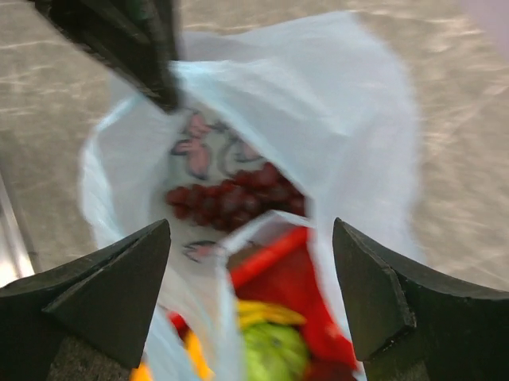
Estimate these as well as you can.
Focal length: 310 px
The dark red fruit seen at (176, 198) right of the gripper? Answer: no
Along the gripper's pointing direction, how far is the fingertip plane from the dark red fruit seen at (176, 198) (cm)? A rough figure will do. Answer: Something like 15 centimeters.
